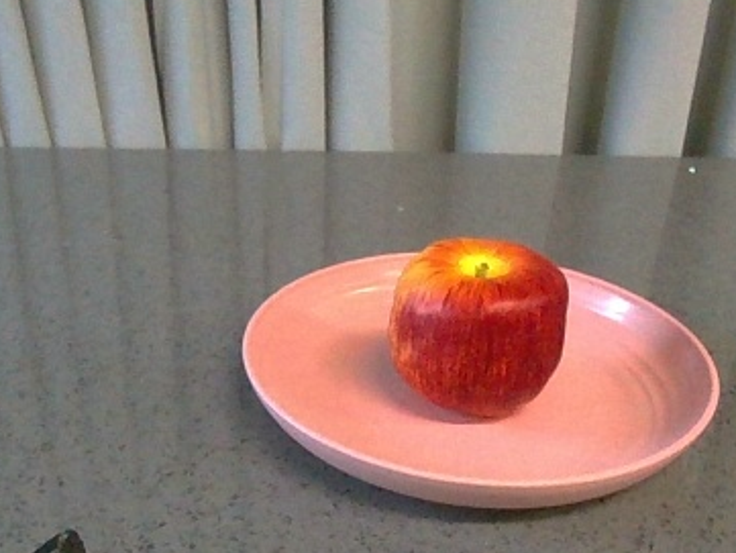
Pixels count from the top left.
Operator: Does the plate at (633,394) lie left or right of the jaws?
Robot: Right
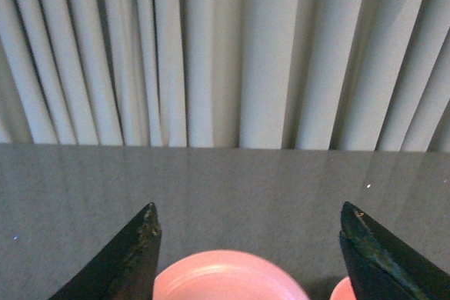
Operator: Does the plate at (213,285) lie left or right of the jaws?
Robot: Left
